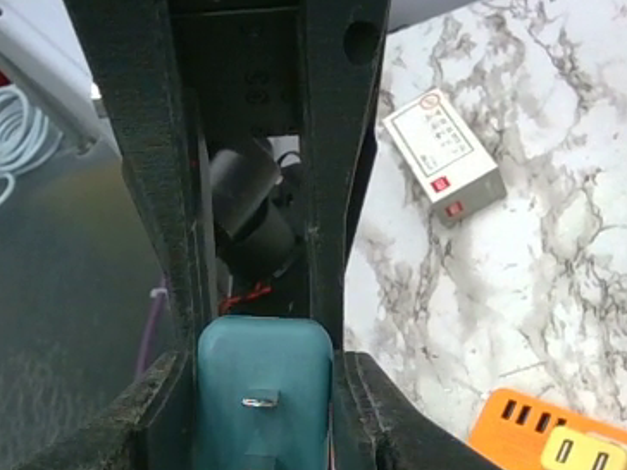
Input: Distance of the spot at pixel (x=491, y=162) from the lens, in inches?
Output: 22.0 inches
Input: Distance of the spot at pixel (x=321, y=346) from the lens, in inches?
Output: 5.6 inches
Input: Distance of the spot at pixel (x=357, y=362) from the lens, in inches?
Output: 5.1 inches
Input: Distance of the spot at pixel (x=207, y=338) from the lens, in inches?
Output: 5.6 inches
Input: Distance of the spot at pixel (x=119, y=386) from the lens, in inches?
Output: 25.0 inches
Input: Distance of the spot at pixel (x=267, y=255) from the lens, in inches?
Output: 23.2 inches
